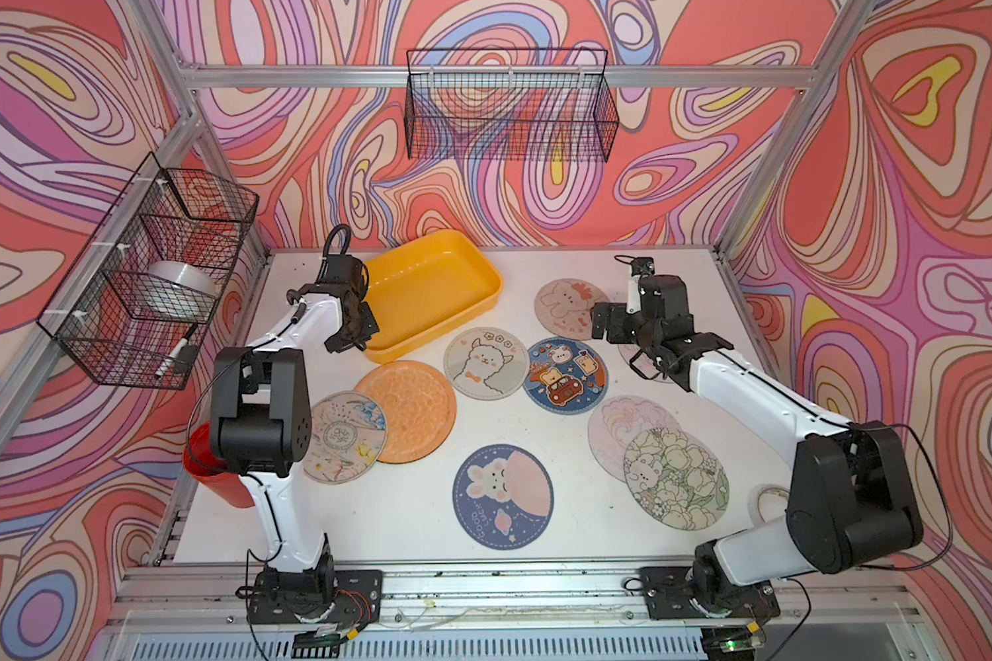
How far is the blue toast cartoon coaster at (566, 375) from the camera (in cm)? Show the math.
Physical size ~ 17.9 cm
Edge pixels: (523, 375), (609, 375)
Size in the image = 609 - 523 = 86 px
Focal length ~ 480 px
Distance from the camera = focal length * physical size / size in the image = 480 * 17.9 / 86 = 99.9 cm
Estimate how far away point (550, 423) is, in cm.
94.0
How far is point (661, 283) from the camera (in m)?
0.695
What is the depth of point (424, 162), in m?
1.082
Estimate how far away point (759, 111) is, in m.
0.986
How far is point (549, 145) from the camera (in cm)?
105.0
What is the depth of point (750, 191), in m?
1.121
